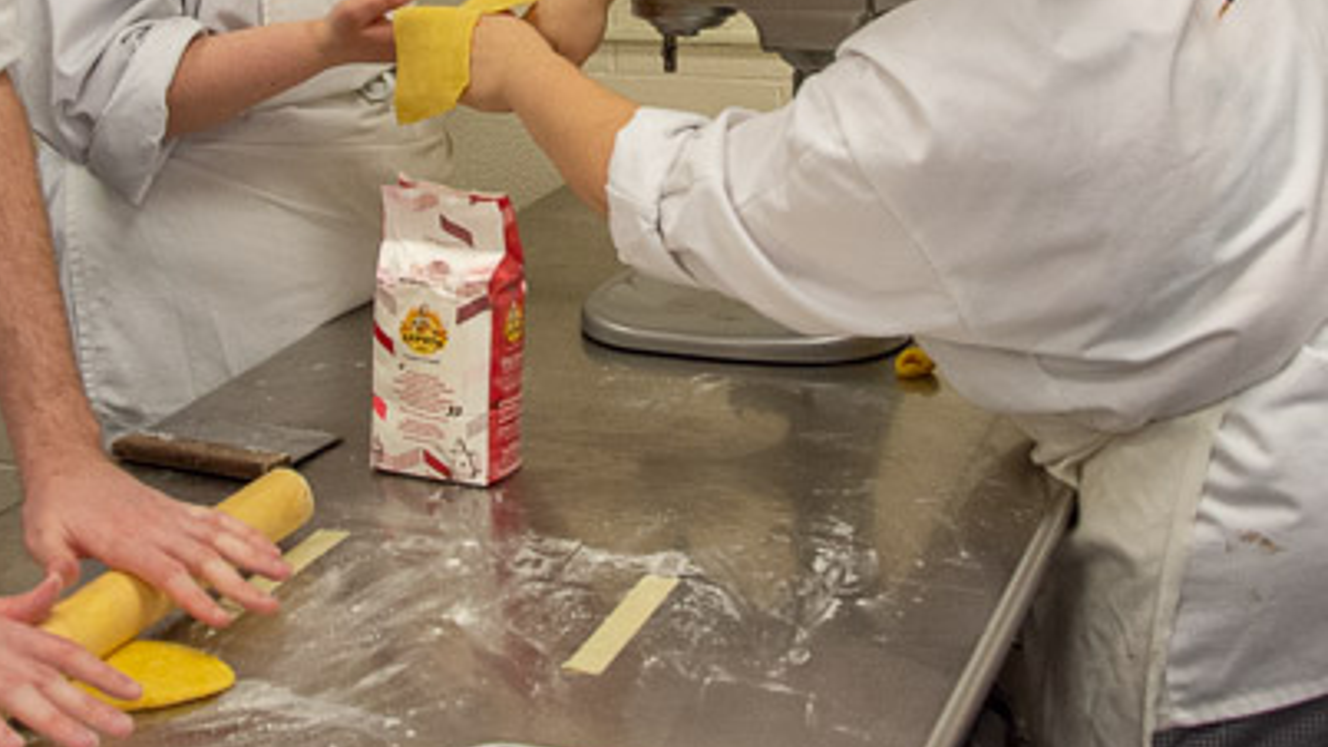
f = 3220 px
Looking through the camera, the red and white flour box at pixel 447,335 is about 7.7 feet away.
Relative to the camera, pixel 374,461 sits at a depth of 7.9 feet.
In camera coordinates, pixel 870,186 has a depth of 7.3 feet.
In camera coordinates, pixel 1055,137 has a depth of 7.1 feet.
